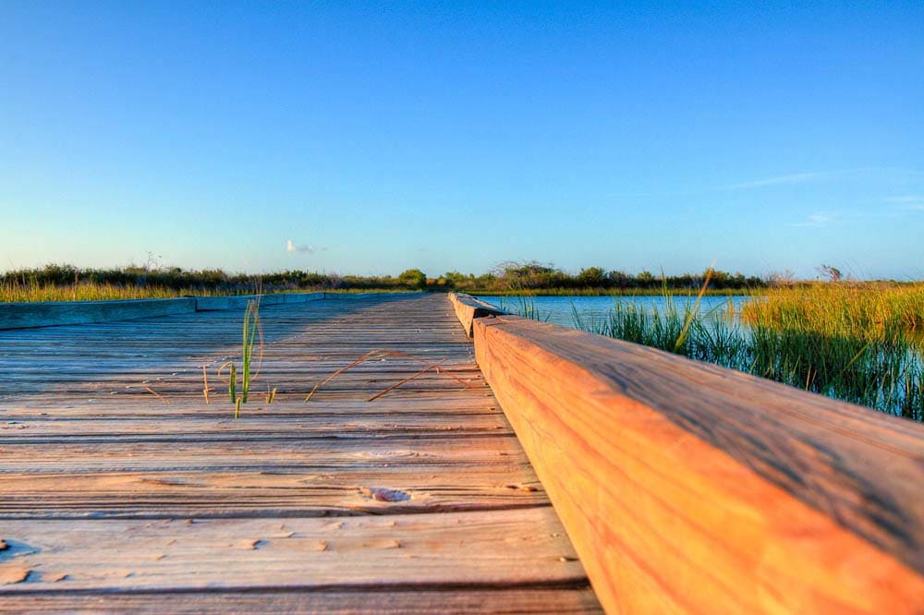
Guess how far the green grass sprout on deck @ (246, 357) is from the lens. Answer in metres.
1.02 metres.
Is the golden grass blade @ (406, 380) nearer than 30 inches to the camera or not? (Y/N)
N.
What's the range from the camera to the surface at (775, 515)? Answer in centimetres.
41 centimetres.
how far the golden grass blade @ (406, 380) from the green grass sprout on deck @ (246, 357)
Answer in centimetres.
29 centimetres.
